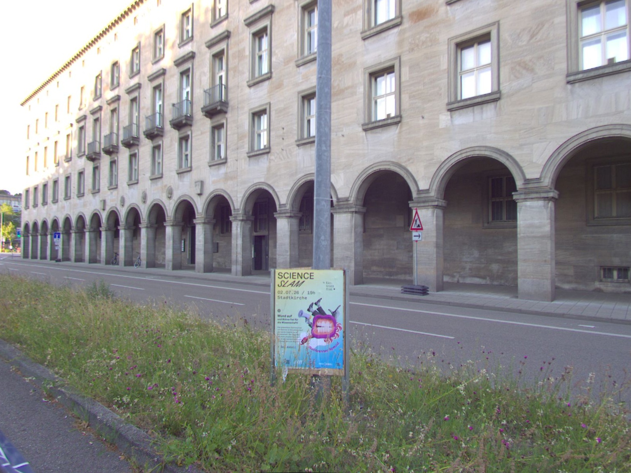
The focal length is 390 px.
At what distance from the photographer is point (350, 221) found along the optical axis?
16993 millimetres

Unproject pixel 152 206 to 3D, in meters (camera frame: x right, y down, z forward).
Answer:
(-11.80, -2.11, 28.06)

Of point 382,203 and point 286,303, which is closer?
point 286,303

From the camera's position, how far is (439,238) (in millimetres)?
14721

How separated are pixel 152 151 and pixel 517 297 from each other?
2517 centimetres

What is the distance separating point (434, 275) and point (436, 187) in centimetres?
313

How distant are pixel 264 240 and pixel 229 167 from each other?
19.3ft

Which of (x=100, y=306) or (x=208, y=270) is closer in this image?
(x=100, y=306)

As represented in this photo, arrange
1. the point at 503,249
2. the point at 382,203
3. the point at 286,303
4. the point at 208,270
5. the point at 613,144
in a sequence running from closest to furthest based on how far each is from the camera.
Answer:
the point at 286,303 < the point at 613,144 < the point at 503,249 < the point at 382,203 < the point at 208,270

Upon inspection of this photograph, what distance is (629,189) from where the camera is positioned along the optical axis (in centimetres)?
1408

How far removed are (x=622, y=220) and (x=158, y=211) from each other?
2677 centimetres

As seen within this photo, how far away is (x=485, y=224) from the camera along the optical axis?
16.8 meters

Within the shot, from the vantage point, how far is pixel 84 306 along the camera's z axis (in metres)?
8.12

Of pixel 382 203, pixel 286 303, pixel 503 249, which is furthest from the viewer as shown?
pixel 382 203

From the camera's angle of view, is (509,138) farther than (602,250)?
No

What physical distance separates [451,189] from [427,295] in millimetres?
6071

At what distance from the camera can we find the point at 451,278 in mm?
17578

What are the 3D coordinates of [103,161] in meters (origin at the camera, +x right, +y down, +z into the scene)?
(-18.66, -6.42, 33.82)

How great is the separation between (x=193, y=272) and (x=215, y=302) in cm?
1416

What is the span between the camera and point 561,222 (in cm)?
1509

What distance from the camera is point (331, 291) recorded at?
15341 mm

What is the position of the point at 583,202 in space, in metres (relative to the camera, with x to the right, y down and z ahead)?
(9.68, -1.19, 14.64)

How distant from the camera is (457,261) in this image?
17.5m
